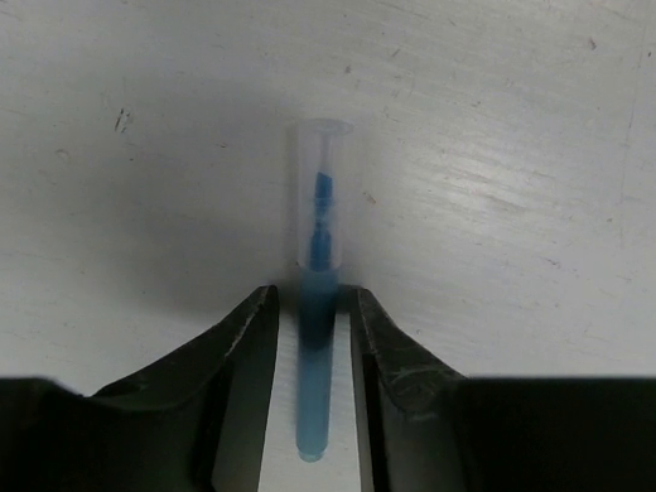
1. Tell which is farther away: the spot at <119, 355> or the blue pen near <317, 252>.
spot at <119, 355>
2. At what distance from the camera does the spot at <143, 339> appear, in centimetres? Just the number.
16.1
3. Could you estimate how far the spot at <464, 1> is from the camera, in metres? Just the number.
0.111
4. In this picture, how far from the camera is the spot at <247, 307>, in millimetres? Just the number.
125
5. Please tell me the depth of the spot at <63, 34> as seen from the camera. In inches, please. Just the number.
4.6
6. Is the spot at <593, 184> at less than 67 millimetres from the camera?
no
